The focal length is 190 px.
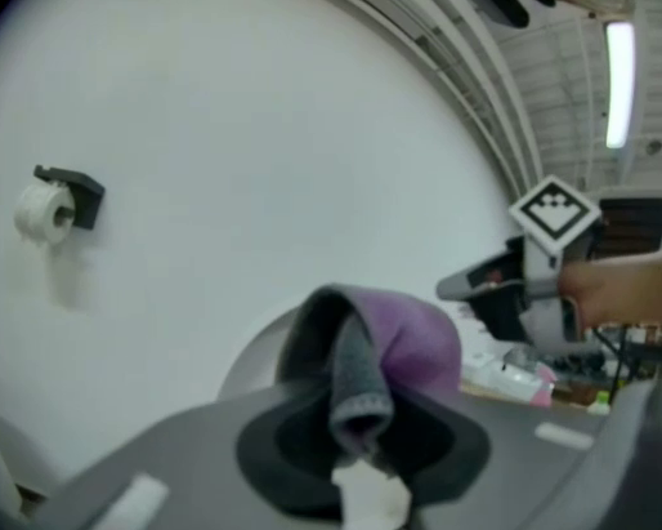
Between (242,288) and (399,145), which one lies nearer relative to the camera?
(242,288)

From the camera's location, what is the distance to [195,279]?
408 millimetres

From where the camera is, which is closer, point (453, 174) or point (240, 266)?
point (240, 266)

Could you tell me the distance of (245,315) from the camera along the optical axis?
46.2cm

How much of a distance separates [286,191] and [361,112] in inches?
18.82

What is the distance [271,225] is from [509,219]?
282.6 centimetres

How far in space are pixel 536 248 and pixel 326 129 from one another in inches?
26.13

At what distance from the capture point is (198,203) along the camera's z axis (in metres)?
0.413

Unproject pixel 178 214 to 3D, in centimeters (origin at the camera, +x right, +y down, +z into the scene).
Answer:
(-35.1, -11.8, 39.0)

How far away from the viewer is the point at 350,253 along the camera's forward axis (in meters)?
0.623

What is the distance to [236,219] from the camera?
1.500ft

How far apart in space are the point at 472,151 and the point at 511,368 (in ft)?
6.312

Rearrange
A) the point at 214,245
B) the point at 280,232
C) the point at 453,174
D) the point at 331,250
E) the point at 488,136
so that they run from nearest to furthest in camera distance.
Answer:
the point at 214,245 < the point at 280,232 < the point at 331,250 < the point at 453,174 < the point at 488,136

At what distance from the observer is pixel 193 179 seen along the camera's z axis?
404mm

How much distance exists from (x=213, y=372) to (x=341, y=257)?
478 mm

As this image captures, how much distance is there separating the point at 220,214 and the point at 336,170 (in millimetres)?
371

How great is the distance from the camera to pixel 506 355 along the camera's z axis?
6.476ft

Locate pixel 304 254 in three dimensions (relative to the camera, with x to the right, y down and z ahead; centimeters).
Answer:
(-7.4, -2.9, 54.5)

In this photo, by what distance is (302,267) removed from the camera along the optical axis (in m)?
0.540

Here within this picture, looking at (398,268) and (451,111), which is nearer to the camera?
(398,268)

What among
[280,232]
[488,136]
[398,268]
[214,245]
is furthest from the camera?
[488,136]

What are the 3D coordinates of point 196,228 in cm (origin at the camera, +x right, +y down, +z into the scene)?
(-31.3, -8.6, 41.2)

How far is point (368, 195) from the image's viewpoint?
664 mm
